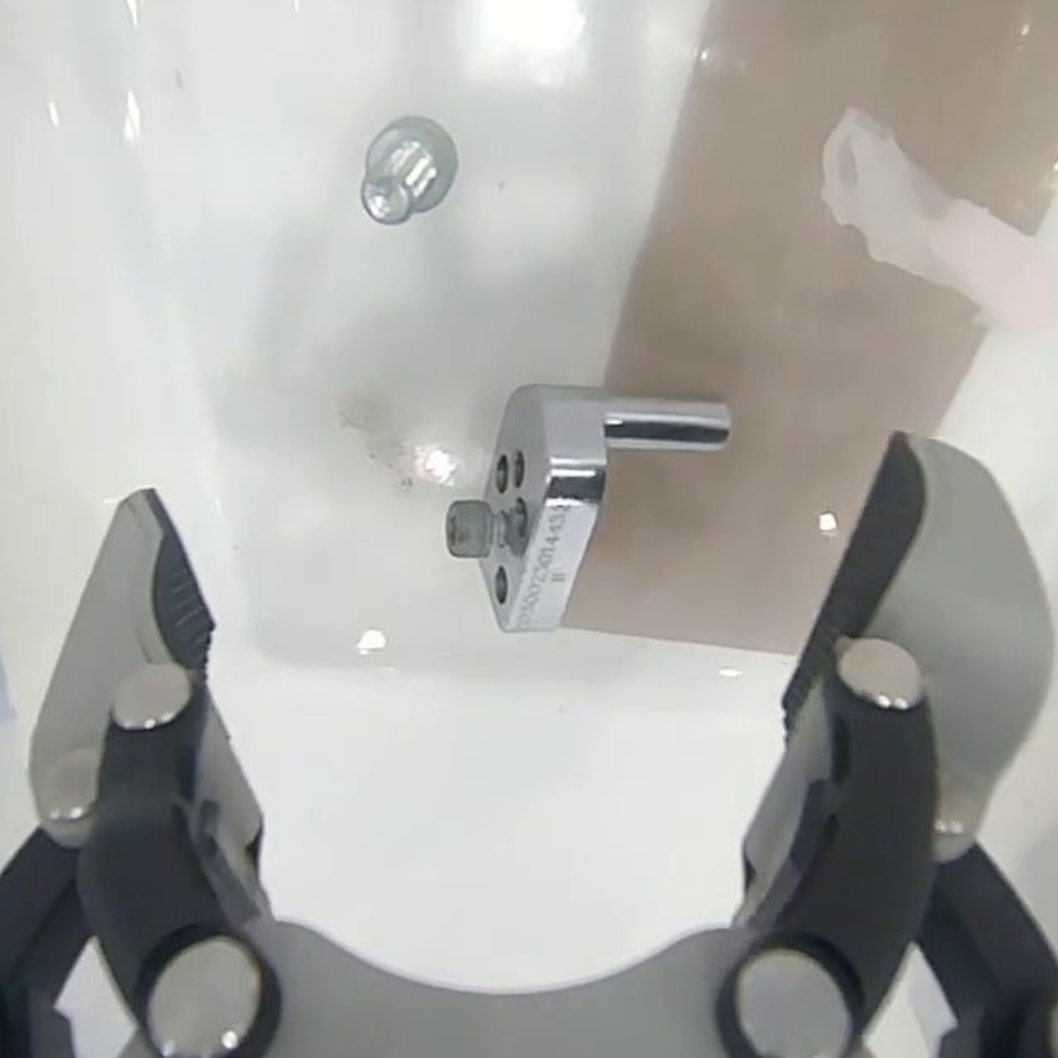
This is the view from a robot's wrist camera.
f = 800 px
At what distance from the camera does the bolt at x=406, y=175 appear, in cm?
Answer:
The camera sees the bolt at x=406, y=175 at a depth of 11.7 cm.
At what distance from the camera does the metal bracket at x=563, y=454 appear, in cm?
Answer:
The camera sees the metal bracket at x=563, y=454 at a depth of 12.6 cm.
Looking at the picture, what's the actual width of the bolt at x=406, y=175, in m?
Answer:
Measured across, the bolt at x=406, y=175 comes to 0.013 m.
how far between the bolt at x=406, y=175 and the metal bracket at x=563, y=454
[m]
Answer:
Between the bolt at x=406, y=175 and the metal bracket at x=563, y=454, the distance is 0.048 m.
